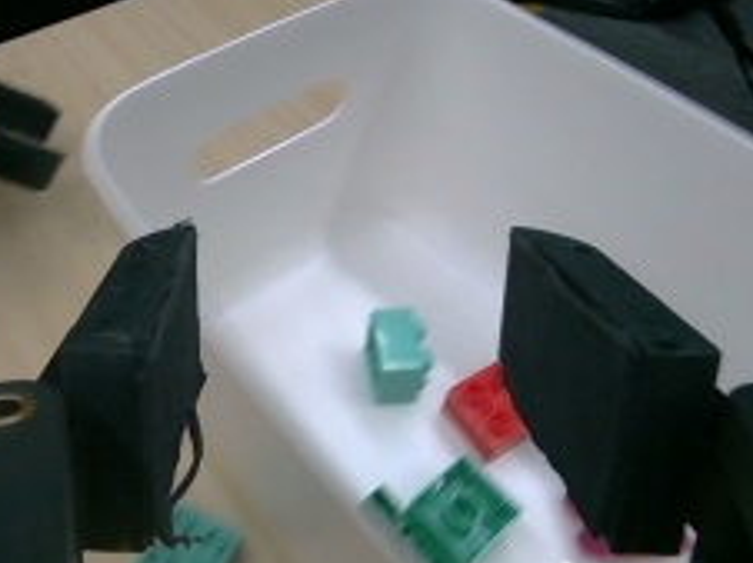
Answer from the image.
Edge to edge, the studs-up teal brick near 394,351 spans 3.0 cm.
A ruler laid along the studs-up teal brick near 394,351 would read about 4.2 cm.
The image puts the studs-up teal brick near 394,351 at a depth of 32.0 cm.
